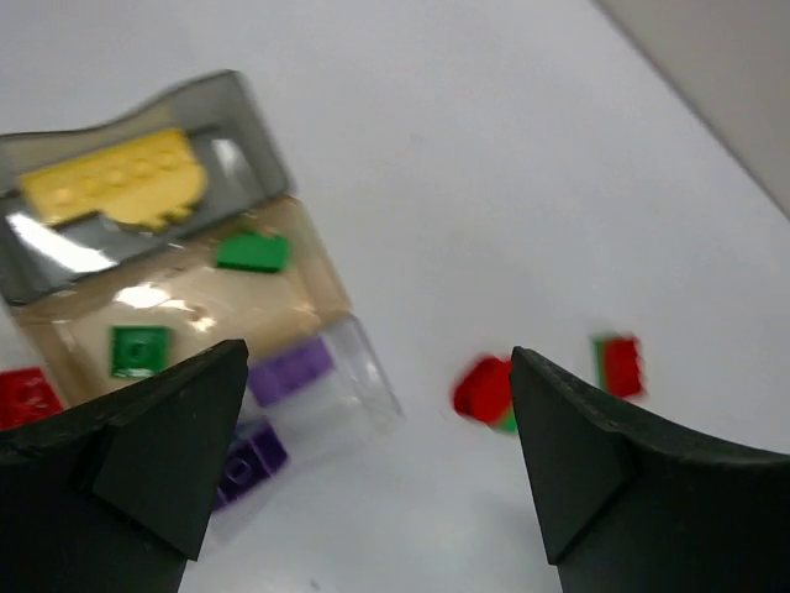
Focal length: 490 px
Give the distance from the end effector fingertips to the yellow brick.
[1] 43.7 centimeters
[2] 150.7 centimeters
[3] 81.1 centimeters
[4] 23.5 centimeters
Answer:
4
